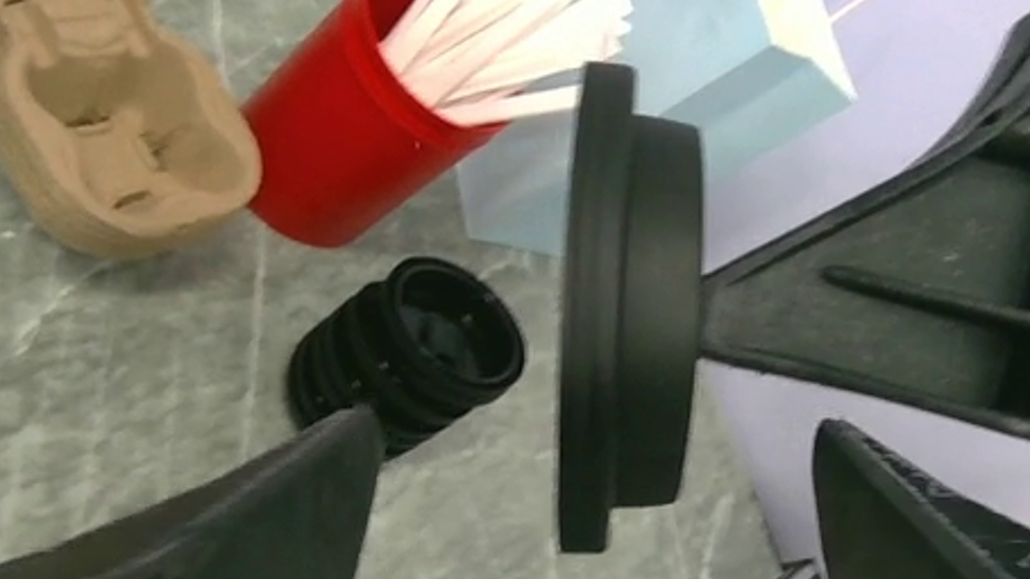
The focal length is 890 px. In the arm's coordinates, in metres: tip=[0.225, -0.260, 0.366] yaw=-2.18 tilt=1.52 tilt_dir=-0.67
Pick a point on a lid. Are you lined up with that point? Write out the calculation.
Lid: at (627, 312)
Where the gripper would land if lowered straight down: (591, 434)
Gap right in the image ≈ -0.004 m
Gap up in the image ≈ 0.017 m
Image right, in the arm's axes = (cos(yaw), sin(yaw)) = (cos(-2.18), sin(-2.18)) = (-0.572, -0.820)
Image up, in the arm's axes = (-sin(yaw), cos(yaw)) = (0.820, -0.572)
Move = gap right × image right + gap up × image up = -0.004 × (-0.572, -0.820) + 0.017 × (0.820, -0.572) = (0.016, -0.006) m
Target = tip + move = (0.225, -0.260) + (0.016, -0.006) = (0.241, -0.266) m
Distance to move = √(0.016² + (-0.006)²) = 0.017 m
Lined up (within 0.02 m)? 0.017 < 0.02, so yes
